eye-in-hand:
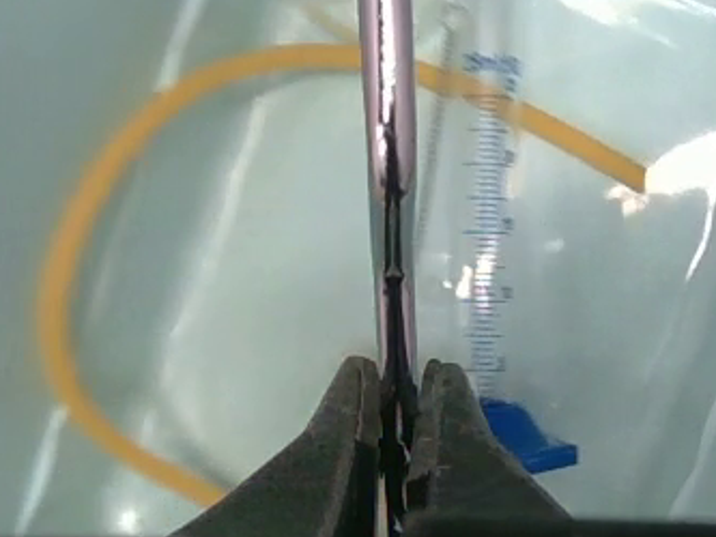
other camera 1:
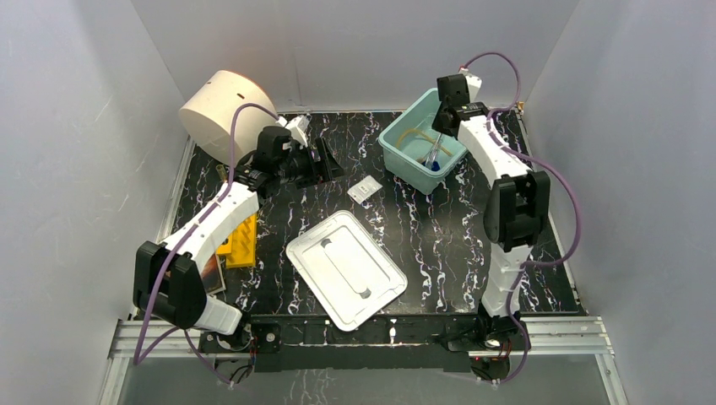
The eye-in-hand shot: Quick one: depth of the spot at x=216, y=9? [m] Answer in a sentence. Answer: The estimated depth of the spot at x=216, y=9 from the camera is 0.283 m.
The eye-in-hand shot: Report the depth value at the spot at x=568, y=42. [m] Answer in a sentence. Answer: The distance between the camera and the spot at x=568, y=42 comes out to 0.286 m.
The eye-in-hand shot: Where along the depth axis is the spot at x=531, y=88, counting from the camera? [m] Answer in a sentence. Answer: The z-distance from the camera to the spot at x=531, y=88 is 0.289 m.
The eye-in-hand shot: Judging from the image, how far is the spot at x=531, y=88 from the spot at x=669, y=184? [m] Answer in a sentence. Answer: In the real scene, the spot at x=531, y=88 and the spot at x=669, y=184 are separated by 0.052 m, point to point.
